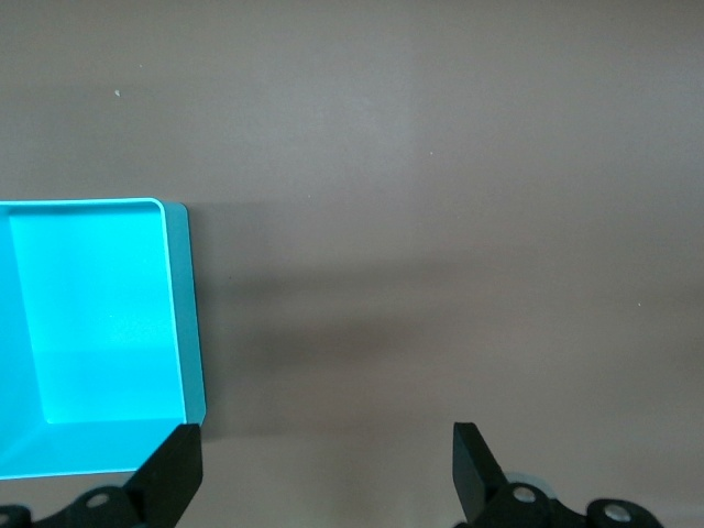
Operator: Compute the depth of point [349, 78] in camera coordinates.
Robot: The depth is 51.9 cm.
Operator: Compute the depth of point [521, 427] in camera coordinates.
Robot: The depth is 63.8 cm.
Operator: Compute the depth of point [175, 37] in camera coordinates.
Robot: The depth is 49.8 cm.
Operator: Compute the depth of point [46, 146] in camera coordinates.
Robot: The depth is 51.5 cm.
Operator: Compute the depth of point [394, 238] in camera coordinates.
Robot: The depth is 56.5 cm.
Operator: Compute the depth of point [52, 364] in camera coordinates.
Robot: The depth is 56.8 cm.
